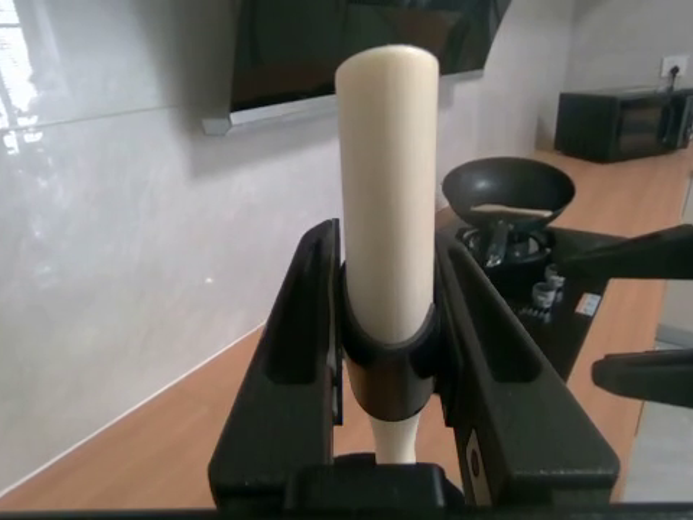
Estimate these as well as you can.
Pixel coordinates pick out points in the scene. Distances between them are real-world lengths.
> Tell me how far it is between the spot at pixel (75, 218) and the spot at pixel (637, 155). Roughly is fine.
164 cm
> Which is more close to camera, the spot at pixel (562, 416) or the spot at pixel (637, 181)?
the spot at pixel (562, 416)
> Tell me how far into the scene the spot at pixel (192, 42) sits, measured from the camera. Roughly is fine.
66 cm
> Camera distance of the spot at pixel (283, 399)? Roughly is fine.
8 cm
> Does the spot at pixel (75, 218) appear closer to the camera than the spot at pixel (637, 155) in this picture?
yes
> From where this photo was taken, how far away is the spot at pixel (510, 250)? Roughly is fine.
90 cm
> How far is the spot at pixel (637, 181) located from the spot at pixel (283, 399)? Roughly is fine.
154 cm
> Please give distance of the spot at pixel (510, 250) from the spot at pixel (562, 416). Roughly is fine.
88 cm
